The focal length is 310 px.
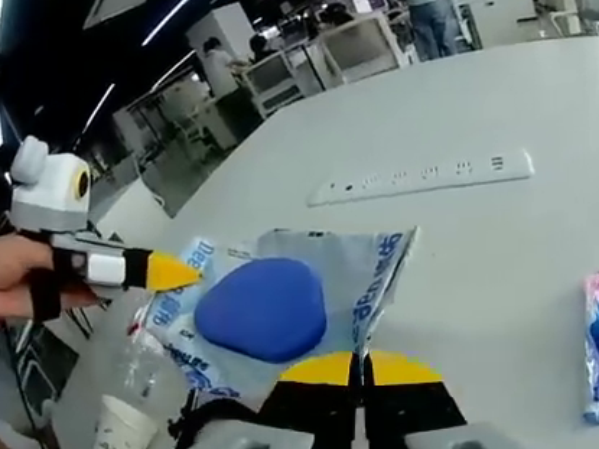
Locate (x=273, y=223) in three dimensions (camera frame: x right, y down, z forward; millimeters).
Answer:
(-38, -2, 445)

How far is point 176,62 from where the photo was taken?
193.33 inches

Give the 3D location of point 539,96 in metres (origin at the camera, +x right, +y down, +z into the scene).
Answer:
(0.368, -0.205, 0.337)

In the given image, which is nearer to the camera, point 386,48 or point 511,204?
point 511,204

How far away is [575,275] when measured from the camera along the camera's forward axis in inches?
6.14

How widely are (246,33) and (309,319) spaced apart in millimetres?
6208

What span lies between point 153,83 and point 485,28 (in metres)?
5.43

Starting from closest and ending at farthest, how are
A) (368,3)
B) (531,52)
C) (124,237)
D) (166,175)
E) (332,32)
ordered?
(531,52), (332,32), (124,237), (368,3), (166,175)

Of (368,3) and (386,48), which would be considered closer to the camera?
(386,48)

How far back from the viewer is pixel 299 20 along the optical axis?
2.86 m

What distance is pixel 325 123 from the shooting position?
67.3cm

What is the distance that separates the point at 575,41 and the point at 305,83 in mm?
2556

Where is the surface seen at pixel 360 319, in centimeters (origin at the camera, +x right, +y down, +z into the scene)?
(2.7, 4.5, 13.6)

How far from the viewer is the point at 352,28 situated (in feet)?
5.01

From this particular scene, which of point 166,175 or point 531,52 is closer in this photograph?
point 531,52

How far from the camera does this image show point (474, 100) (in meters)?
0.42

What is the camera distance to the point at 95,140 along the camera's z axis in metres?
4.66

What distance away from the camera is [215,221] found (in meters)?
0.57

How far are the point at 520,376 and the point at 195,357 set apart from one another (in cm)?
22.1

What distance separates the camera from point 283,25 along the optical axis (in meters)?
2.98

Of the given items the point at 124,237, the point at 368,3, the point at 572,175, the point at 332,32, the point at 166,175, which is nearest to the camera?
the point at 572,175

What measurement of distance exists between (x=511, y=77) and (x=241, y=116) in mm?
3458

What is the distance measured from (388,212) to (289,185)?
0.22 metres
